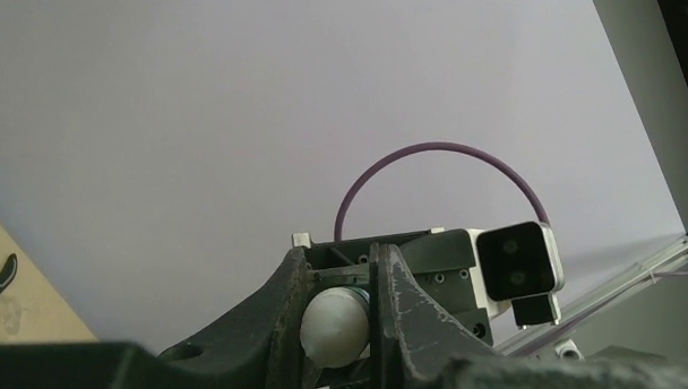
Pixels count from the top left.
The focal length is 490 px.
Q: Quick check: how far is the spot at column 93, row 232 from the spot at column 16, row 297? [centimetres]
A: My estimate is 13.3 centimetres.
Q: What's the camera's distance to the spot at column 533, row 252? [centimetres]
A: Looks like 27.6 centimetres.
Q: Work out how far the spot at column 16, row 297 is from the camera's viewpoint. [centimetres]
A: Around 68.6 centimetres.
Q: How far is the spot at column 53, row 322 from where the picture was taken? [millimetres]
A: It's roughly 723 millimetres from the lens.
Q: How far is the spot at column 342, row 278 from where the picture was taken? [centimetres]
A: The depth is 18.0 centimetres.
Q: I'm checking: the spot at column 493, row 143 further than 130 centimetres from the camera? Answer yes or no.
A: no
